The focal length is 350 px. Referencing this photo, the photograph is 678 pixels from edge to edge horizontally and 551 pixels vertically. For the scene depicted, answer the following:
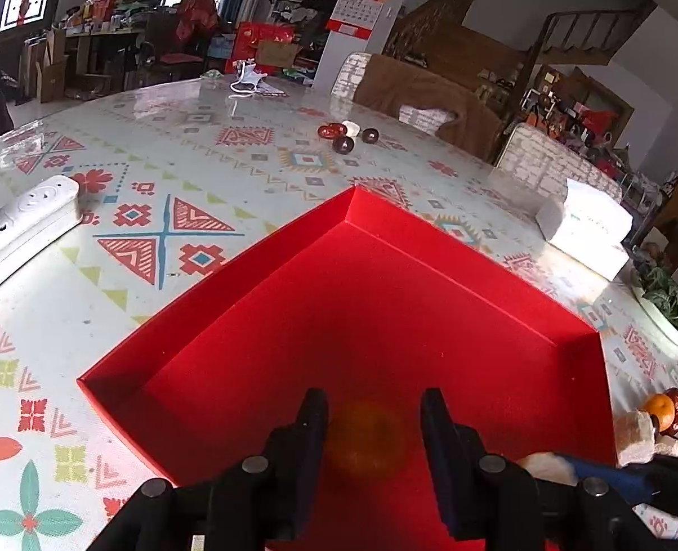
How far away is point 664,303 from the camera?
0.359 metres

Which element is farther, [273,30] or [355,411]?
[273,30]

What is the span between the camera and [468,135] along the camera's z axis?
84.3cm

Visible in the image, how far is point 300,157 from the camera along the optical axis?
377mm

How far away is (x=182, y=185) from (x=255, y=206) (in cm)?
7.2

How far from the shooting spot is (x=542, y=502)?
57mm

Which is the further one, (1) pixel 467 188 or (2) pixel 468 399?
(1) pixel 467 188

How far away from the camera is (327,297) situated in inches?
8.29

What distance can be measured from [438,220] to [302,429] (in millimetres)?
301

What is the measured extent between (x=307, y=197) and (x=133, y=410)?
0.233 meters

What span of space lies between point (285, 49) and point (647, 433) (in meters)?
2.849

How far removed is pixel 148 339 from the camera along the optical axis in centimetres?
12.7

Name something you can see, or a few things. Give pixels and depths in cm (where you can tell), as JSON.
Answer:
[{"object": "white power strip", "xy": [28, 209]}, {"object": "red tray", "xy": [377, 294], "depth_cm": 22.6}, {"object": "white tissue box", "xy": [585, 232], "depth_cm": 39.0}]

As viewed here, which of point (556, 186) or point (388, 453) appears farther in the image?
point (556, 186)

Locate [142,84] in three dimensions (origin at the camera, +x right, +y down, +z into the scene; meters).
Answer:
(-1.873, -1.806, 2.495)

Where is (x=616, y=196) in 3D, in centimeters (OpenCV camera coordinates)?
(81.4, -26.4, 77.2)

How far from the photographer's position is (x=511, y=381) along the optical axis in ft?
0.648

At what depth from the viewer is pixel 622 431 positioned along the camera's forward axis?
16.2 cm
